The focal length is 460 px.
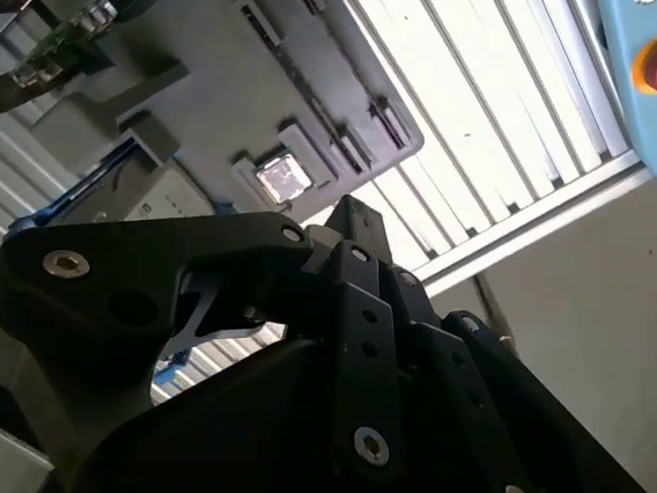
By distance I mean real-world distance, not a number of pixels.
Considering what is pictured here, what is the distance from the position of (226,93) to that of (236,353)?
10.68 inches

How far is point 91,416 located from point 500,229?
37.7 centimetres

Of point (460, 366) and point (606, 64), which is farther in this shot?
point (606, 64)

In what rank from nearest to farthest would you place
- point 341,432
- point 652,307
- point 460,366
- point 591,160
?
1. point 341,432
2. point 460,366
3. point 591,160
4. point 652,307

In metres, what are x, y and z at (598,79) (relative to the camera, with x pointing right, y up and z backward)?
(0.198, 0.122, -0.324)

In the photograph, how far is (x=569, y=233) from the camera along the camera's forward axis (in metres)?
1.141

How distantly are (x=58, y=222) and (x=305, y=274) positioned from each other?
19.4 cm

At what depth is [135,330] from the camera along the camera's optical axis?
68 millimetres

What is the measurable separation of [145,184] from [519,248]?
310mm

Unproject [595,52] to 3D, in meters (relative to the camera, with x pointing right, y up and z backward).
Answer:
(0.190, 0.138, -0.314)

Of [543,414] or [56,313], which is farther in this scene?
[543,414]

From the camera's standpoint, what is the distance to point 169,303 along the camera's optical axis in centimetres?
7.5

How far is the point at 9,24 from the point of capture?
12.63 inches

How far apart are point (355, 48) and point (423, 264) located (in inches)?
7.76

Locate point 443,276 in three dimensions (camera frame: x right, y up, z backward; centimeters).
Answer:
(10.6, -2.7, -41.9)

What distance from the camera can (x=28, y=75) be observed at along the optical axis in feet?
0.855

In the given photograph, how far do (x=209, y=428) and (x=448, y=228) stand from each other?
355 millimetres

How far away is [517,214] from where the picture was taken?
0.384 metres

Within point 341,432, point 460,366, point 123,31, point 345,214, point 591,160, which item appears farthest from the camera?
point 591,160

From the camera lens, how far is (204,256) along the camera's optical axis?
0.297 feet

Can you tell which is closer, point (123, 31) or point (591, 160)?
point (123, 31)

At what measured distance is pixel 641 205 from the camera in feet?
3.649

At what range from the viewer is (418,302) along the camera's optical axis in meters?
0.114
